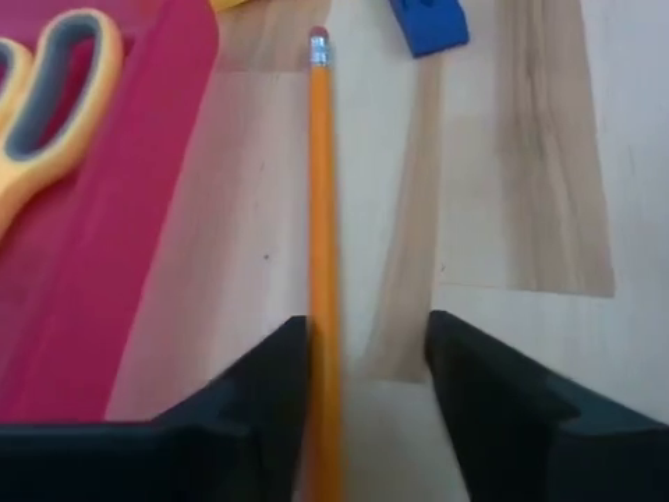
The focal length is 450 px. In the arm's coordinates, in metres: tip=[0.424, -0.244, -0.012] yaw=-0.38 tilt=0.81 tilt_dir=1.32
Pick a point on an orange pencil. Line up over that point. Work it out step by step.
Orange pencil: pixel (322, 279)
Where the gripper would land: (369, 334)
Offset right in the picture ≈ -0.011 m
Offset up in the picture ≈ 0.011 m
Picture right, in the arm's axes = (cos(yaw), sin(yaw)) = (cos(-0.38), sin(-0.38)) = (0.929, -0.371)
Picture up, in the arm's axes = (-sin(yaw), cos(yaw)) = (0.371, 0.929)
Move = offset right · picture right + offset up · picture up = -0.011 · (0.929, -0.371) + 0.011 · (0.371, 0.929) = (-0.006, 0.014) m
Goal = tip + move = (0.424, -0.244) + (-0.006, 0.014) = (0.418, -0.230) m
Length of the move = √((-0.006)² + 0.014²) = 0.015 m
Lined up to begin with (within 0.02 m)? 0.015 < 0.02, so yes
